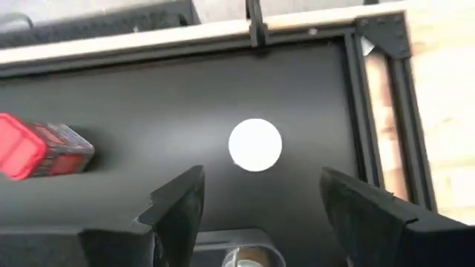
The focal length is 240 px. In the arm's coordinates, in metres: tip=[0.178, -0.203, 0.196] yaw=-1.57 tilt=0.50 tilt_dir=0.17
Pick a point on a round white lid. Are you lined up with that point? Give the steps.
Round white lid: pixel (255, 144)
Spot straight below the gripper: (263, 170)
Gap right in the image ≈ -0.007 m
Gap up in the image ≈ 0.022 m
Image right, in the arm's axes = (cos(yaw), sin(yaw)) = (cos(-1.57), sin(-1.57)) = (0.001, -1.000)
Image up, in the arm's axes = (-sin(yaw), cos(yaw)) = (1.000, 0.001)
Move = gap right · image right + gap up · image up = -0.007 · (0.001, -1.000) + 0.022 · (1.000, 0.001) = (0.022, 0.007) m
Goal = tip + move = (0.178, -0.203) + (0.022, 0.007) = (0.200, -0.196) m
Length of the move = √(0.022² + 0.007²) = 0.023 m
Lined up (within 0.02 m)? 0.023 ≥ 0.02, so no
